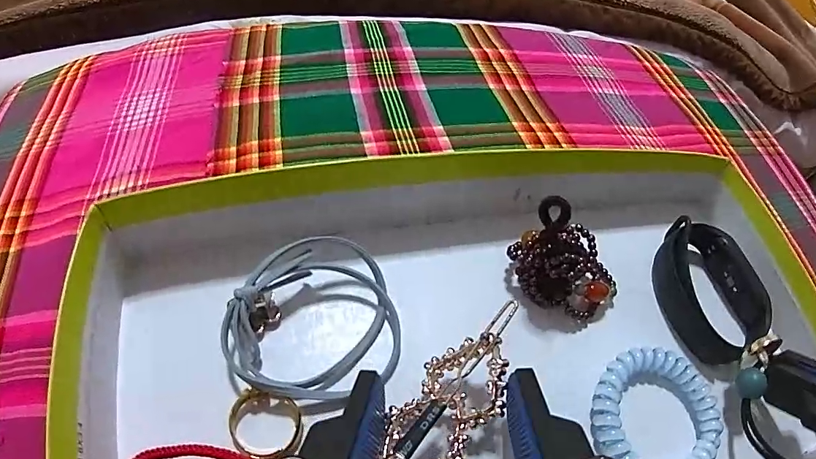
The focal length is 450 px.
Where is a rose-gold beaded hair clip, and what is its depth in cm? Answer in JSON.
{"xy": [407, 425], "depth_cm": 12.2}
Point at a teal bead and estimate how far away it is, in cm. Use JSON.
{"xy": [752, 382], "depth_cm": 13.3}
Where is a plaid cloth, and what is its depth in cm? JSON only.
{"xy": [180, 108], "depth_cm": 18.4}
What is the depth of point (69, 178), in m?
0.151
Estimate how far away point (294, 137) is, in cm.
18.5
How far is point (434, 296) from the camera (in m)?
0.151
